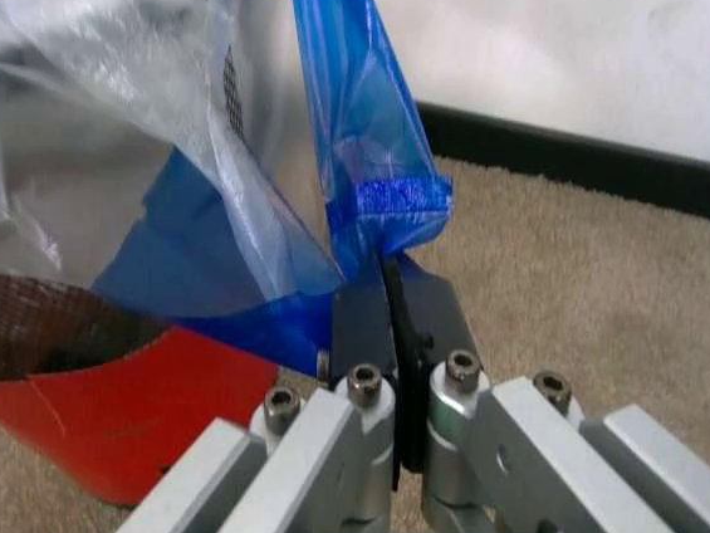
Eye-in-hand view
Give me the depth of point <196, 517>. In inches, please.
About 2.4 inches

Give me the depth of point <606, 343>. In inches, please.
About 15.1 inches

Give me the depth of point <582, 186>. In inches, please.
About 19.2 inches

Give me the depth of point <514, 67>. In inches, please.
About 17.2 inches

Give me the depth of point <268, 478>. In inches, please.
About 2.5 inches

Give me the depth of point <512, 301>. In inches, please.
About 15.9 inches

